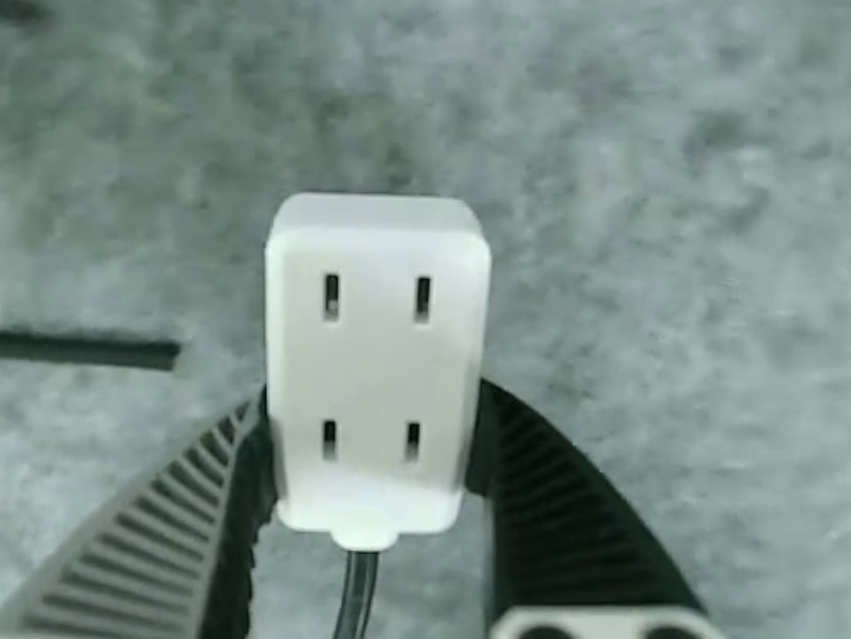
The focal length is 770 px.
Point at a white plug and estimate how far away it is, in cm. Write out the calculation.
Location: (376, 281)
Edges: (267, 372), (479, 372)
Size in pixels = 479 - 267 = 212 px
Physical size ≈ 3.0 cm
Depth = focal length * physical size / size in pixels = 770 * 3.0 / 212 = 10.9 cm
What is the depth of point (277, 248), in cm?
10.2
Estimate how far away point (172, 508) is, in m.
0.098
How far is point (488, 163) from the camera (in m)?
0.134
